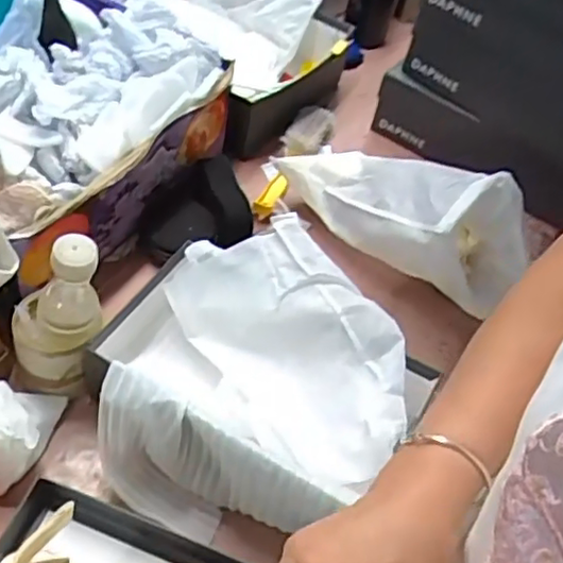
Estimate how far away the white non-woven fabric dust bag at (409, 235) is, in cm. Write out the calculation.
Endpoints: (273, 160), (505, 294)
Real span: about 30.8 cm
Span in pixels = sqrt((505 - 273)^2 + (294 - 160)^2) = 268 px
Focal length: about 690 px
Depth = focal length * real span / span in pixels = 690 * 30.8 / 268 = 79.3 cm
